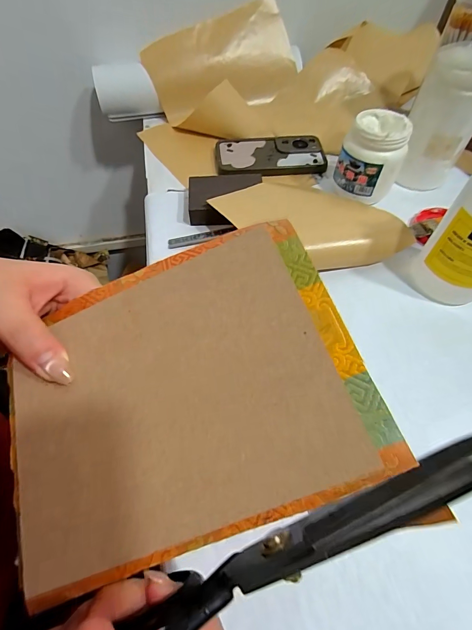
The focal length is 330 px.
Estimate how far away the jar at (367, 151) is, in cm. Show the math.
Edges: (389, 109), (355, 200)
Physical size across the line of sight ≈ 12.2 cm
Size in the image = √((389 − 355)² + (200 − 109)²) = 97 px
Depth = focal length × physical size / size in the image = 330 × 12.2 / 97 = 41.5 cm
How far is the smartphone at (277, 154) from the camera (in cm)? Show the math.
Edges: (214, 157), (325, 154)
Physical size across the line of sight ≈ 16.5 cm
Size in the image = √((325 − 214)² + (157 − 154)²) = 111 px
Depth = focal length × physical size / size in the image = 330 × 16.5 / 111 = 49.1 cm
